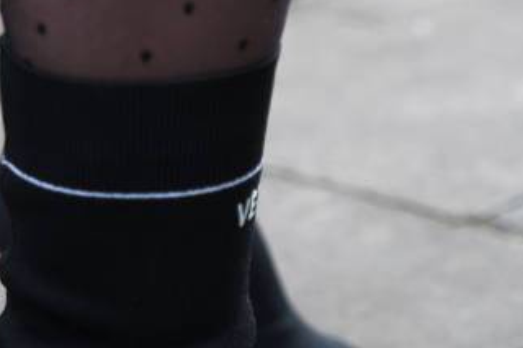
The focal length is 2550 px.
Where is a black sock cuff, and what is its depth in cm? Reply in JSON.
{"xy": [133, 129], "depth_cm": 89.5}
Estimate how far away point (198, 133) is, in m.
0.903
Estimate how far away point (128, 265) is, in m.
0.913
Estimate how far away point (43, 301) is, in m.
0.920
